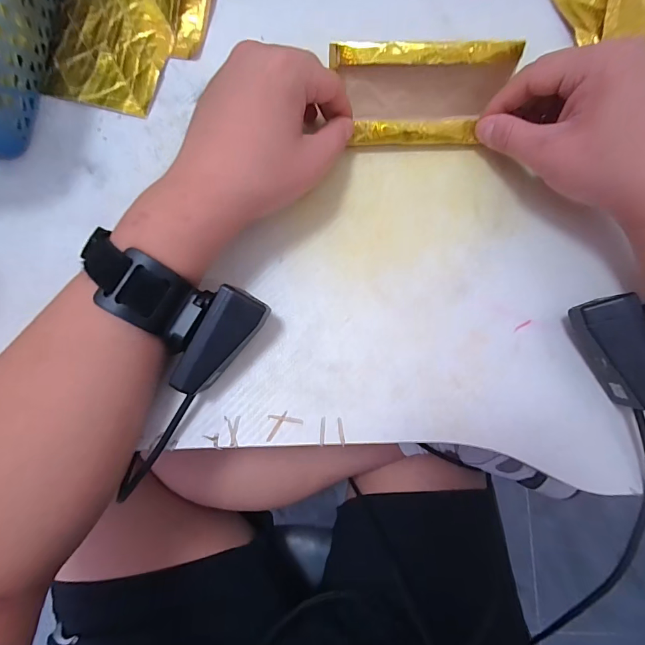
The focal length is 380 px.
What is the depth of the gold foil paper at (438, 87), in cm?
27.0
